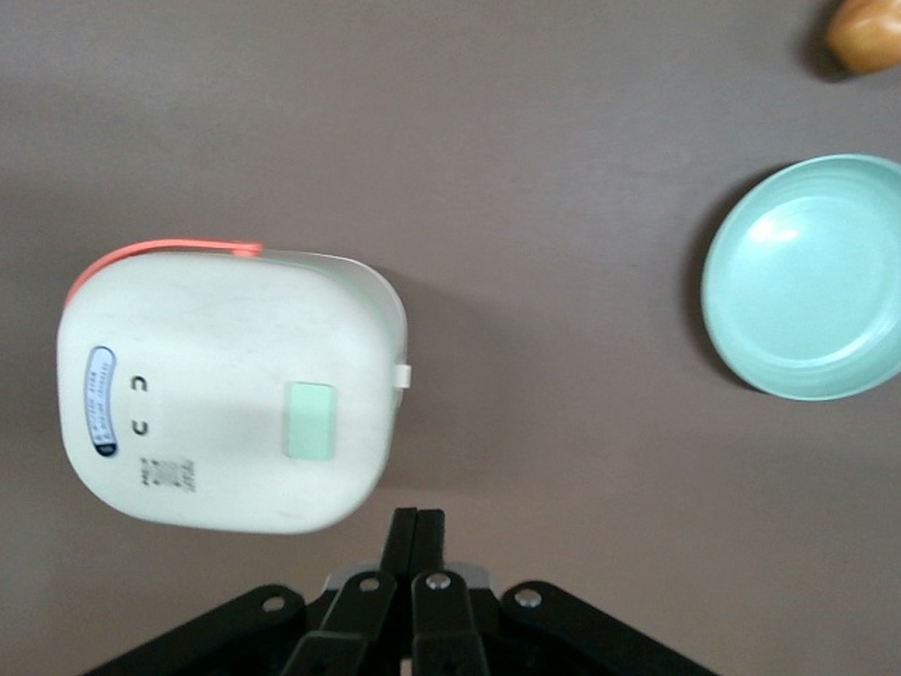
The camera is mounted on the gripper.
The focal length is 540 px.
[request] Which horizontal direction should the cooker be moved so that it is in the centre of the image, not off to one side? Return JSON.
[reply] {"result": "right"}
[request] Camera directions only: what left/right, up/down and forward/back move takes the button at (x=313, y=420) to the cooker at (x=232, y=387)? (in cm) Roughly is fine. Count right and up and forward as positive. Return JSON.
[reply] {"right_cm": -4, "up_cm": 2, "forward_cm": 0}
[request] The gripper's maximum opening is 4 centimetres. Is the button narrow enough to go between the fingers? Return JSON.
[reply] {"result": true}
